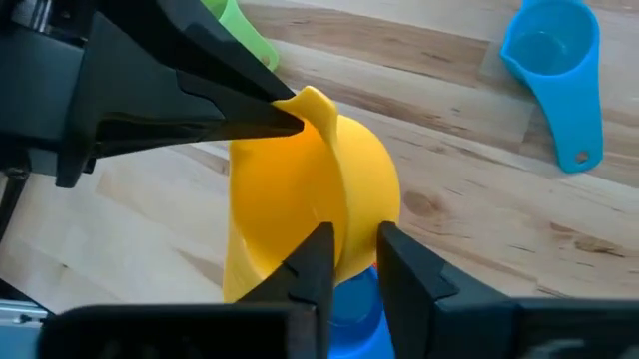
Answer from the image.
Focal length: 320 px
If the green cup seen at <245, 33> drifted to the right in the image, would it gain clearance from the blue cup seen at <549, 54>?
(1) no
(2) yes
(1) no

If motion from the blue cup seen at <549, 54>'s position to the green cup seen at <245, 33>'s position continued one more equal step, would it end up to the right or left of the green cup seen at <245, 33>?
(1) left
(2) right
(1) left

